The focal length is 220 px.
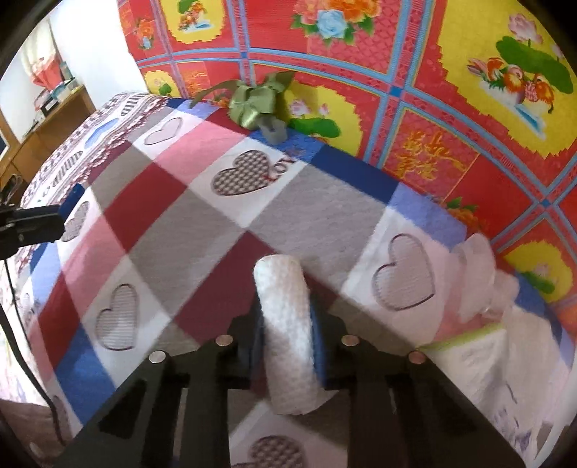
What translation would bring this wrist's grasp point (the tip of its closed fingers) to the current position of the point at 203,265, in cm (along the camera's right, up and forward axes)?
(-5.8, 2.0, 1.1)

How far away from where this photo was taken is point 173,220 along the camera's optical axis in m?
0.158

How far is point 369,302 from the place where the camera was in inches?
4.97

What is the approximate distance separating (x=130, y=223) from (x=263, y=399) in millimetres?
172

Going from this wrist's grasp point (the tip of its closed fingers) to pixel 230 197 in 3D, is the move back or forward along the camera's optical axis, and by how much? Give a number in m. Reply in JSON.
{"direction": "forward", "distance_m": 0.036}

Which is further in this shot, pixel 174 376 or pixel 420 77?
pixel 420 77

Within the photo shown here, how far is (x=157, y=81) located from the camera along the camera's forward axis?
0.258 metres

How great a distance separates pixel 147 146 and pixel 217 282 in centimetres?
20.3

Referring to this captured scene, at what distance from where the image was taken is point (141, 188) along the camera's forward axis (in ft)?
0.582

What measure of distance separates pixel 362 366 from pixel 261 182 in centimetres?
14.8

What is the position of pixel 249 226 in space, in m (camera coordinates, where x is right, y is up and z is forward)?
(-0.028, 0.011, 0.153)

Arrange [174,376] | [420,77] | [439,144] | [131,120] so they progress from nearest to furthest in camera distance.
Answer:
1. [174,376]
2. [420,77]
3. [439,144]
4. [131,120]

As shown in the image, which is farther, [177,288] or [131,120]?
[131,120]

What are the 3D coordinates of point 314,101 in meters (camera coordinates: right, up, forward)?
(0.023, 0.123, 0.167)

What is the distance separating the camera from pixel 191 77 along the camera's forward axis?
0.220 meters

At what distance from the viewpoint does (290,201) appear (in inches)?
6.35

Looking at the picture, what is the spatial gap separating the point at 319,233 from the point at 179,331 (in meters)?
0.113

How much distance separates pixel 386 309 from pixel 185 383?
0.380 ft

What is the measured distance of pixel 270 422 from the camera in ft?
0.309

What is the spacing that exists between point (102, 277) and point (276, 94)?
22.6cm

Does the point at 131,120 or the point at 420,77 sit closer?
the point at 420,77

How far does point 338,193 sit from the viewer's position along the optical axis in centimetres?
16.4

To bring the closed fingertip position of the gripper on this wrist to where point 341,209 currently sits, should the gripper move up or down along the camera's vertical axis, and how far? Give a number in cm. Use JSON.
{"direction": "up", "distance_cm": 6.0}

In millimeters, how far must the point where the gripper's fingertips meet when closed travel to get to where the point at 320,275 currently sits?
25

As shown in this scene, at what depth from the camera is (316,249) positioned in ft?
0.470

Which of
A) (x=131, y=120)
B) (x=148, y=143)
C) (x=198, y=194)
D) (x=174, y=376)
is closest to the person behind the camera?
(x=174, y=376)

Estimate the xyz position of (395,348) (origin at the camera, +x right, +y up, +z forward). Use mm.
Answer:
(64, -64, 112)
